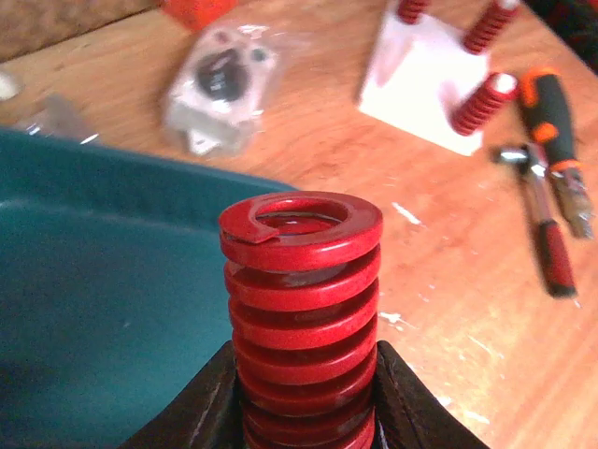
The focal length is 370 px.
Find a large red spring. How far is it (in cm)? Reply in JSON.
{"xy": [302, 250], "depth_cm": 5.5}
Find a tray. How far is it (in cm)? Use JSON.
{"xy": [115, 313], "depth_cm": 22.1}
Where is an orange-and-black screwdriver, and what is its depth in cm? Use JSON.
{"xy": [545, 107], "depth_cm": 36.5}
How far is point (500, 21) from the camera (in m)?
0.35
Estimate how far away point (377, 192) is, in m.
0.31
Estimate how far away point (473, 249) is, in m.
0.31
